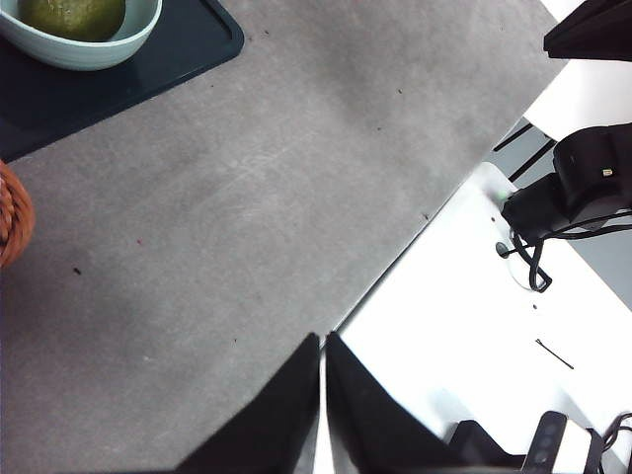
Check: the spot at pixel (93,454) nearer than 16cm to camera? no
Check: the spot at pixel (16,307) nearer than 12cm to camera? no
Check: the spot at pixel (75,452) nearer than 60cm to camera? yes
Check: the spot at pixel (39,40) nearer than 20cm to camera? no
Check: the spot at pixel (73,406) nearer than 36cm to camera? yes
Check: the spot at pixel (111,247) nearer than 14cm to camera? no
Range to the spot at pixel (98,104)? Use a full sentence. In camera coordinates, the spot at pixel (98,104) has a depth of 33.7cm.
